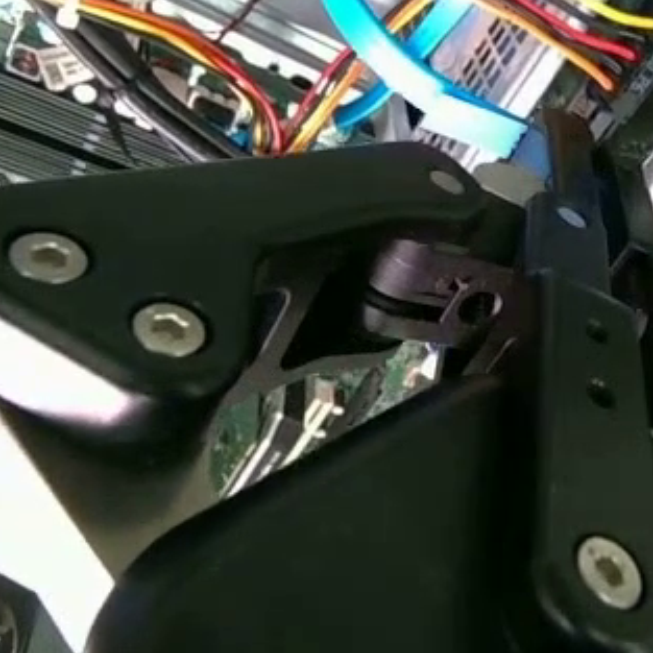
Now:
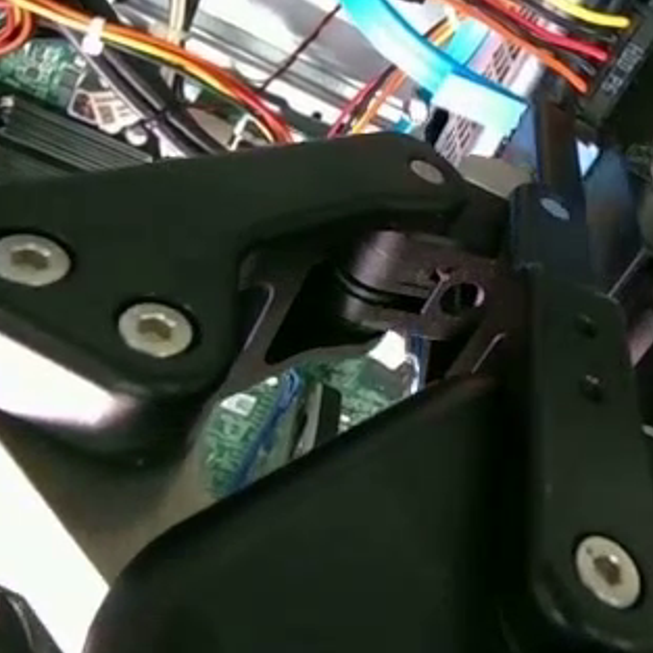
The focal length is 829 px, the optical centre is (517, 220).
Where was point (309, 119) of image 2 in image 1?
[267, 72]
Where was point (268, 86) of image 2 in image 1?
[223, 38]
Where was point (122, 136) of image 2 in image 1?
[68, 94]
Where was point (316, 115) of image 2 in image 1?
[272, 68]
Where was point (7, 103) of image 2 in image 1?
out of view
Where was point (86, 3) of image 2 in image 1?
out of view
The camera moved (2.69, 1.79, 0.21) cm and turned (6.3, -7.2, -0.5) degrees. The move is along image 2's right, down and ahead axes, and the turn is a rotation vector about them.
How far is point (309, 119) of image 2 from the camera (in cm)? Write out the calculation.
Same point in image 1: (267, 72)
Lens distortion: small
Without the rotation = (267, 72) rotated by (-6.3, 7.2, 0.5) degrees = (381, 166)
Parallax in x = 381 - 309 = 72 px
Pixels from centre = 381 - 517 = -136 px
Depth = (focal length × move right - pixels from centre × move ahead) / parallax = (829 × 2.69 - (-136) × 0.21) / 72 = (2230.01 - (-28.56)) / 72 = 2258.57 / 72 = 31.4 cm
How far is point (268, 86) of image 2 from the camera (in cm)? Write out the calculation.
Same point in image 1: (223, 38)
Lens distortion: small
Without the rotation = (223, 38) rotated by (-6.3, 7.2, 0.5) degrees = (341, 134)
Parallax in x = 341 - 268 = 73 px
Pixels from centre = 341 - 517 = -176 px
Depth = (focal length × move right - pixels from centre × move ahead) / parallax = (829 × 2.69 - (-176) × 0.21) / 73 = (2230.01 - (-36.96)) / 73 = 2266.97 / 73 = 31.1 cm
